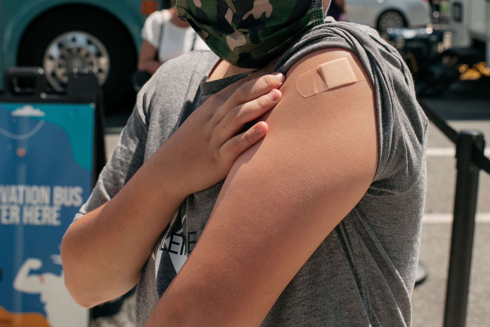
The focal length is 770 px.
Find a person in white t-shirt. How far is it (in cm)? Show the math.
Pixel: (164, 42)
Endpoints: (133, 83), (183, 21)
Size in the image = sqrt((183 - 133)**2 + (83 - 21)**2) = 80 px
Actual size ~ 46.2 cm
Depth = focal length * actual size / size in the image = 770 * 46.2 / 80 = 444.7 cm
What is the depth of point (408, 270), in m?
1.440
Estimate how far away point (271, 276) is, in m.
1.245
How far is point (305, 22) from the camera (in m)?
1.339
